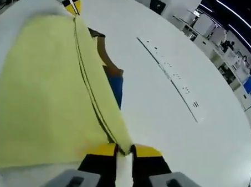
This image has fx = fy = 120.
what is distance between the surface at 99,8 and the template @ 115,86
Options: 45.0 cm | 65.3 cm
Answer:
45.0 cm
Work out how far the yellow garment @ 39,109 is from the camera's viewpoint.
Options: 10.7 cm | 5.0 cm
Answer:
10.7 cm
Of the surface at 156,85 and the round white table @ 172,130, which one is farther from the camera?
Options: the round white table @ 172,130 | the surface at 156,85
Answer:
the surface at 156,85
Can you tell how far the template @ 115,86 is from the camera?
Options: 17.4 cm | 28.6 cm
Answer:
17.4 cm
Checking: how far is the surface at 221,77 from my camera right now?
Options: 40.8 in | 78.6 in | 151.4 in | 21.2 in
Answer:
21.2 in
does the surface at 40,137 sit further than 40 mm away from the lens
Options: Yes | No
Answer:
Yes
